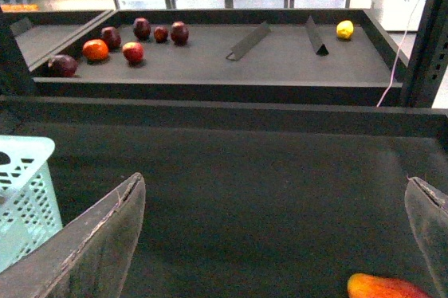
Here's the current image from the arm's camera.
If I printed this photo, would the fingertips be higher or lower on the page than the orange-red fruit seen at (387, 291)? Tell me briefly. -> The fingertips are higher in the photo.
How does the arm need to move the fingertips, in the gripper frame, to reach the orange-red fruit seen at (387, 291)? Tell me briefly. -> Shift 18.2 centimetres right, 35.4 centimetres down and 17.8 centimetres forward.
